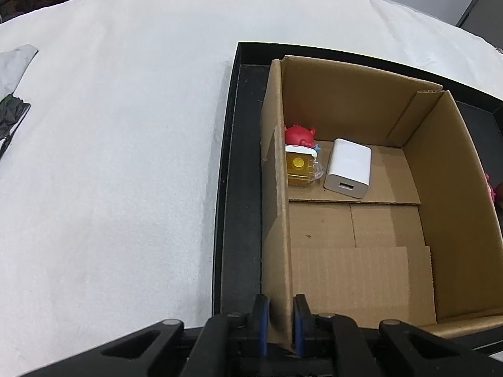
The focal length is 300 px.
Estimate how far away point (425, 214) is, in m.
0.259
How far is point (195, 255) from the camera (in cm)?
24.0
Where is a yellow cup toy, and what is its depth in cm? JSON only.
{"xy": [300, 165], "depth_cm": 24.0}
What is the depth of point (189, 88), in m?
0.300
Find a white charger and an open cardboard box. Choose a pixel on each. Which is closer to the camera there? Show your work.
White charger: at (348, 169), depth ≈ 24.6 cm
Open cardboard box: at (459, 188), depth ≈ 21.0 cm
Depths: 21.0 < 24.6
Closer to the camera: open cardboard box
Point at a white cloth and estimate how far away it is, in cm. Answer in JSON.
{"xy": [105, 144], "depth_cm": 26.5}
